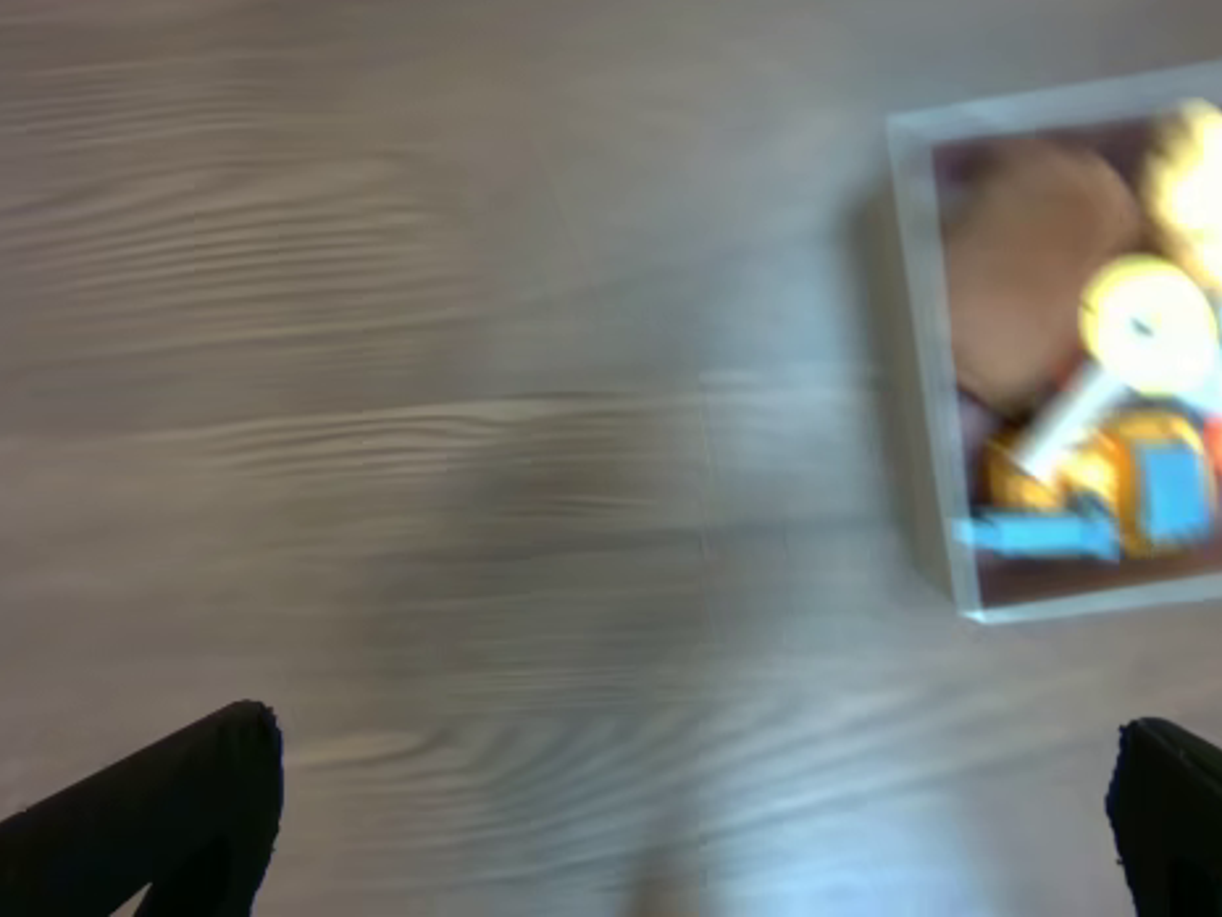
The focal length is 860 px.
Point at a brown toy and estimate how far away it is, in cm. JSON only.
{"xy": [1047, 222], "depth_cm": 33.7}
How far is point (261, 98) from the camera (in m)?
0.415
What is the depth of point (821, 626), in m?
0.426
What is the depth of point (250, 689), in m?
0.429
